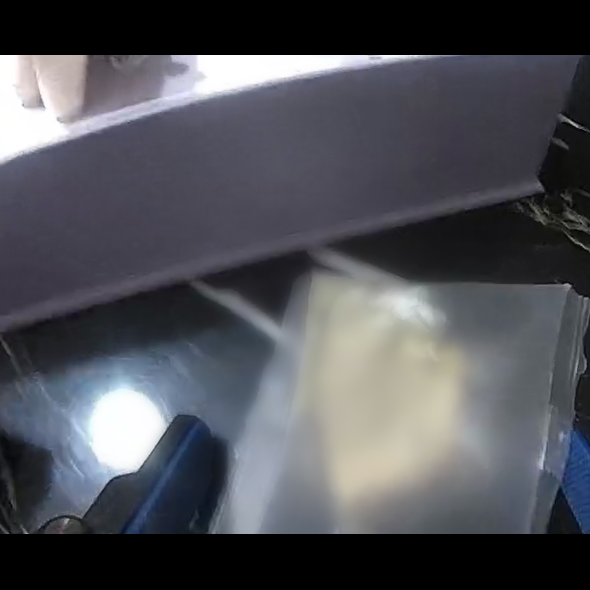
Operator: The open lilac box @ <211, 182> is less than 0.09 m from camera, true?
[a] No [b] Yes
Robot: a
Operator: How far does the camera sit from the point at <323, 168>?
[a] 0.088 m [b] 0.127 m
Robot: b
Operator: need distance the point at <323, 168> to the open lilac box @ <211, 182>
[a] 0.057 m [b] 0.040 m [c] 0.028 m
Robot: c
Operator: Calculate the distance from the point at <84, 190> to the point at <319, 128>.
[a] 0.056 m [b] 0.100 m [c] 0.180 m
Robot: a
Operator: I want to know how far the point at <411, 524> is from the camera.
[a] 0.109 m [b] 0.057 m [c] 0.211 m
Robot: a
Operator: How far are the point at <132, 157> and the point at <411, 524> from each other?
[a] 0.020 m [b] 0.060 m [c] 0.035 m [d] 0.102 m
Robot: d
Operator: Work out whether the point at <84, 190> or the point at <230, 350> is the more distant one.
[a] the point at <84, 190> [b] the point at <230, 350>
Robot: b
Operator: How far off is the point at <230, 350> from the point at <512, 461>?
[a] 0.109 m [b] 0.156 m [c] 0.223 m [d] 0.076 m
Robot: d
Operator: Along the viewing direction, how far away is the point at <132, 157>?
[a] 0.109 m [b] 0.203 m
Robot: a
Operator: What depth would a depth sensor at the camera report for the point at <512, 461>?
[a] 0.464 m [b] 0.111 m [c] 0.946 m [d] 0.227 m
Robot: b
